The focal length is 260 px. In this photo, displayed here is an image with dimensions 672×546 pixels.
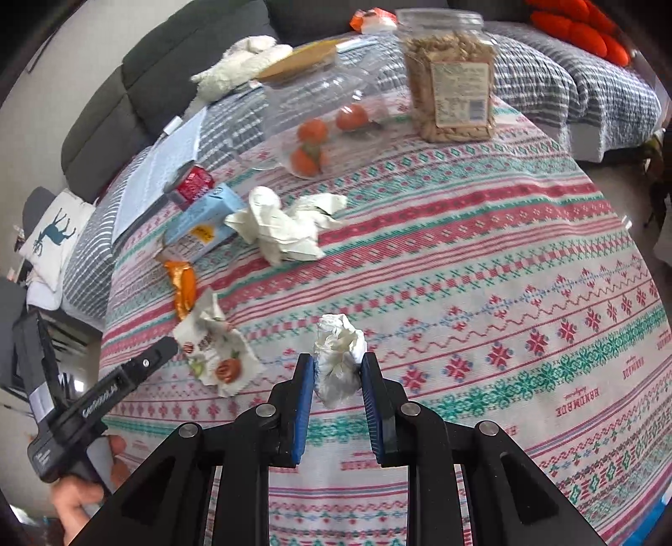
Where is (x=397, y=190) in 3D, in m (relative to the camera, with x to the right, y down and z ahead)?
(0.053, -0.094, 0.213)

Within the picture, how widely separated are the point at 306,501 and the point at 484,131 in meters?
0.363

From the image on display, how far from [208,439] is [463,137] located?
12.08 inches

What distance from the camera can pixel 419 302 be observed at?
0.550 ft

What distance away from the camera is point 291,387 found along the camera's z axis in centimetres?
8.9

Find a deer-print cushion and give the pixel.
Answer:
(51,240)

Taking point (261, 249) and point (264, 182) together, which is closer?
point (261, 249)

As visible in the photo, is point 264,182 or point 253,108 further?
point 253,108

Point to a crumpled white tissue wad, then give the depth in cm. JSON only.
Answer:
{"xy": [339, 357], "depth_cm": 11.7}

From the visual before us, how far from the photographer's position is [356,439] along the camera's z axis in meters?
0.144

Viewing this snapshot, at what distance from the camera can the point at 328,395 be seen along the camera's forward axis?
0.400 feet

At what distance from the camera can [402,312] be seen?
0.169 metres

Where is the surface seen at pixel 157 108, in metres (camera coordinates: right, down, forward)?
(-0.608, -0.630, 0.537)

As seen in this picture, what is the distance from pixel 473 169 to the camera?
7.73 inches

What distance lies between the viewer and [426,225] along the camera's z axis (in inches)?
7.46

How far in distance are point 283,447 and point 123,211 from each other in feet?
1.997

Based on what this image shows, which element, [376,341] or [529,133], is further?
[529,133]

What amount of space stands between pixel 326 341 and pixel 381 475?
95mm

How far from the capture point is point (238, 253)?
0.818ft
